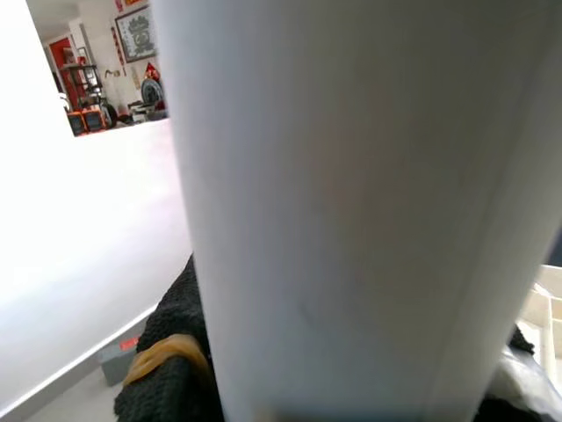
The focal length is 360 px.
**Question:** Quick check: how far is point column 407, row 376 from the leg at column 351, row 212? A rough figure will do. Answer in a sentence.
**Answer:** The Euclidean distance from point column 407, row 376 to the leg at column 351, row 212 measures 3 cm.

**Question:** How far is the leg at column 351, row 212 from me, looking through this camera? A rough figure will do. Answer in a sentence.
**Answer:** Along the camera's viewing axis, the leg at column 351, row 212 is 5 cm out.

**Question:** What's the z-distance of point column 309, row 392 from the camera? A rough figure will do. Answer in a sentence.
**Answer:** As far as I can tell, point column 309, row 392 is 6 cm from the camera.

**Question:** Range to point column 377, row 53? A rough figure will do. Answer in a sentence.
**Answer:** The distance from the camera to point column 377, row 53 is 4 cm.

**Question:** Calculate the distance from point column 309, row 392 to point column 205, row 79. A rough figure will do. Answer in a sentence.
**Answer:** The actual distance between point column 309, row 392 and point column 205, row 79 is close to 5 cm.

